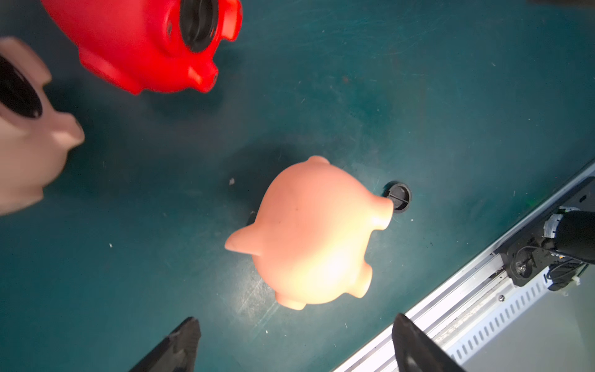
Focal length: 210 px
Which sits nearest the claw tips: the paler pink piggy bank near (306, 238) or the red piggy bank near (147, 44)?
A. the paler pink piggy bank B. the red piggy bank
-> A
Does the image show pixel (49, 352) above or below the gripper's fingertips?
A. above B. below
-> B
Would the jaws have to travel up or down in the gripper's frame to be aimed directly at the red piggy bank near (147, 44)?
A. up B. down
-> A
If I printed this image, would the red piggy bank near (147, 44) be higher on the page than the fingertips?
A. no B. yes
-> B
